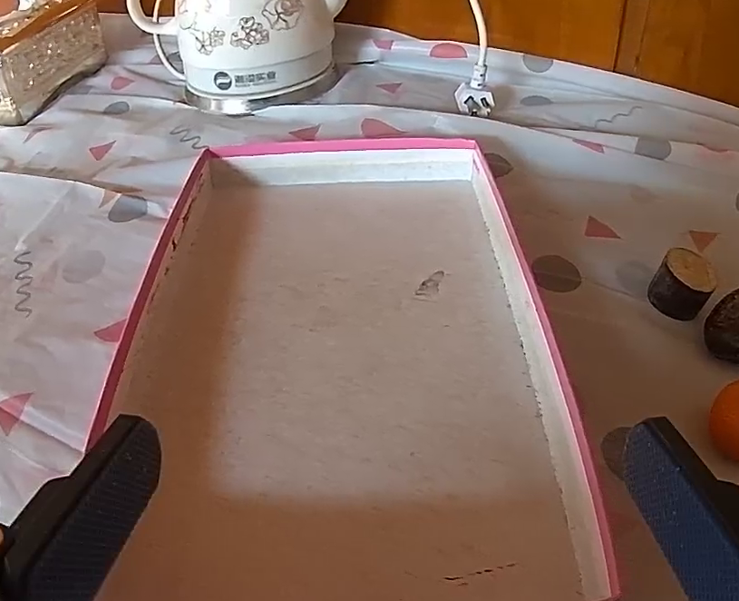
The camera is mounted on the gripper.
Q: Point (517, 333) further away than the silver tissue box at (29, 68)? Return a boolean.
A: False
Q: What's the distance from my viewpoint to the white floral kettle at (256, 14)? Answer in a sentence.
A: The distance from the camera to the white floral kettle at (256, 14) is 40.9cm.
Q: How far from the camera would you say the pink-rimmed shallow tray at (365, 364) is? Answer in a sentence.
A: The image puts the pink-rimmed shallow tray at (365, 364) at a depth of 25.9cm.
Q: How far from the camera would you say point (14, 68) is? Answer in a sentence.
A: Relative to the camera, point (14, 68) sits at a depth of 45.4cm.
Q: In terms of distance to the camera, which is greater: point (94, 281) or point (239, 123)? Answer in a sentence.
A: For point (94, 281) versus point (239, 123), the deeper object is point (239, 123).
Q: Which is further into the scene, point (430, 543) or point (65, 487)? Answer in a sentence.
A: Between point (430, 543) and point (65, 487), the one lying at greater depth is point (430, 543).
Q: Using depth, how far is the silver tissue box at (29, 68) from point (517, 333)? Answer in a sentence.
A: The 3D distance between the silver tissue box at (29, 68) and point (517, 333) comes to 54.4cm.
